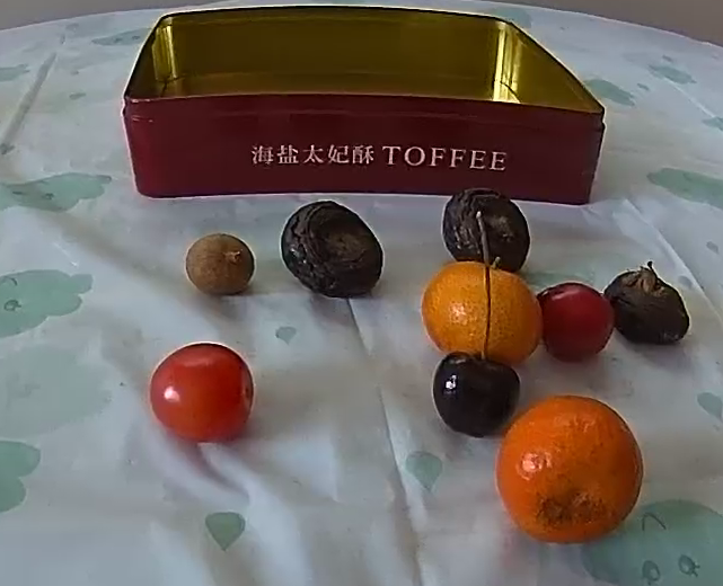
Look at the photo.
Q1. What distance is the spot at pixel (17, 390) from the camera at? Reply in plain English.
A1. The depth of the spot at pixel (17, 390) is 22.0cm.

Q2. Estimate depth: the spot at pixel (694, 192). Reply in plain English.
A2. The camera is separated from the spot at pixel (694, 192) by 38.9cm.

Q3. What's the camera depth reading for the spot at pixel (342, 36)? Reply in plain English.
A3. The distance between the lens and the spot at pixel (342, 36) is 45.3cm.

